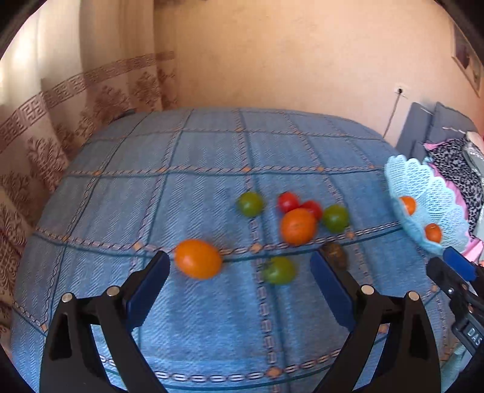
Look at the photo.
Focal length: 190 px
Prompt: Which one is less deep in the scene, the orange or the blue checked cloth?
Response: orange

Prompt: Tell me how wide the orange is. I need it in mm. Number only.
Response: 44

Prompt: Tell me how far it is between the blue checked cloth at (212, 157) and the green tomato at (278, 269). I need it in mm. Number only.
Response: 203

